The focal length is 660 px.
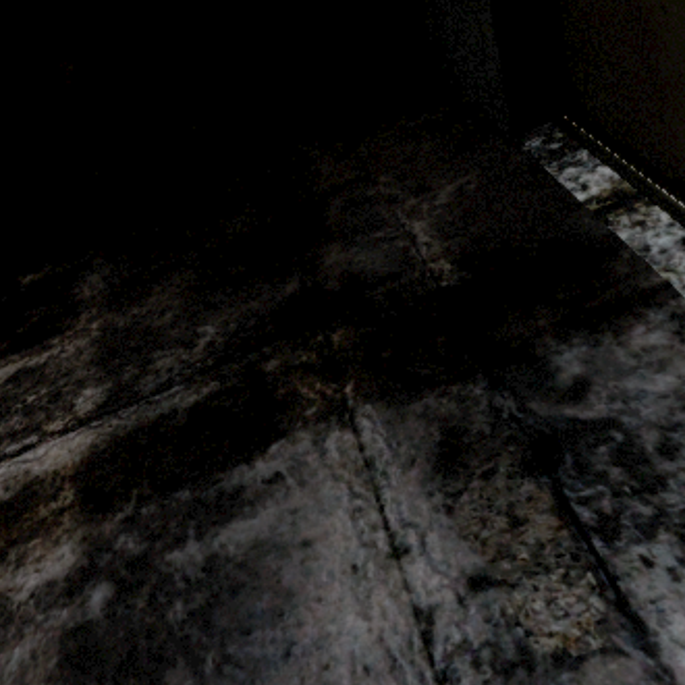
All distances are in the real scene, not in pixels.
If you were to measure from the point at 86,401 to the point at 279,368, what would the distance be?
1136 mm

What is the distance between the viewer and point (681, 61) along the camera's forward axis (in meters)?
2.64

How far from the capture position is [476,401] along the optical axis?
263cm

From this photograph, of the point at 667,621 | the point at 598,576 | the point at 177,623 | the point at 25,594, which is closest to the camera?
the point at 667,621

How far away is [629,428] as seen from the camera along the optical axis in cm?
232

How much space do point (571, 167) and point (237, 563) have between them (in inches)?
103

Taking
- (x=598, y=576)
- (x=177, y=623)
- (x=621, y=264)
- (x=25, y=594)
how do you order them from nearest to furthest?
(x=598, y=576) < (x=177, y=623) < (x=25, y=594) < (x=621, y=264)

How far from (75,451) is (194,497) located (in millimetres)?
851

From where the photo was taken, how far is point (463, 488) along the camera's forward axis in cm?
236

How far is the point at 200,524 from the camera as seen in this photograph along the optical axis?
264cm

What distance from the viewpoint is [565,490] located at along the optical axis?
2231 mm

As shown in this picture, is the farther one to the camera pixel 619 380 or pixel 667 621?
pixel 619 380

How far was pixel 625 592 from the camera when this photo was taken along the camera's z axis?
1934 millimetres

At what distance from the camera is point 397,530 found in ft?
7.63

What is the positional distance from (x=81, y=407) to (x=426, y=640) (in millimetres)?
2271

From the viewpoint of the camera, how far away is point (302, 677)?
205 centimetres

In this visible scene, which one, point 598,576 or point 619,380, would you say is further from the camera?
point 619,380

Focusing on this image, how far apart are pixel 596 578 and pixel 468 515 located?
1.49 feet

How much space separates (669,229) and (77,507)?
9.53 ft

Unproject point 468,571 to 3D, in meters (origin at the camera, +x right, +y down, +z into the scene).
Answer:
(0.40, 0.75, 2.13)

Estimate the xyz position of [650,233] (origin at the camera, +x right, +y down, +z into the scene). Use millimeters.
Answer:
(1351, -468, 2995)

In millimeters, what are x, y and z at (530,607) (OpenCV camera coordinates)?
(564, 805, 1990)

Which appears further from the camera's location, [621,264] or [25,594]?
[621,264]
